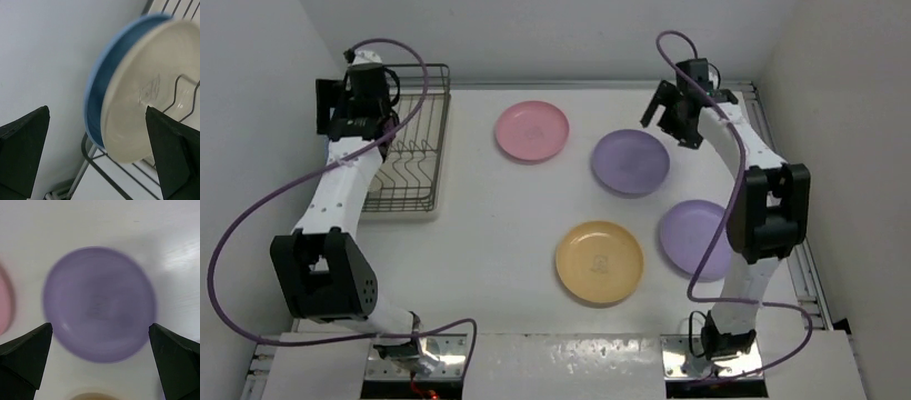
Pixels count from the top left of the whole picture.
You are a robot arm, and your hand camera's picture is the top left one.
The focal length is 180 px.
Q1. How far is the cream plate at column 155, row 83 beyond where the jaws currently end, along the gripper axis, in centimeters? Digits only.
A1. 8.1

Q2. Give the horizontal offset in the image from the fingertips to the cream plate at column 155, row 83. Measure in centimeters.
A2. right by 7.4

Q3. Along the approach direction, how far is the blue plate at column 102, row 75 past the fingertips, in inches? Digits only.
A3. 2.0

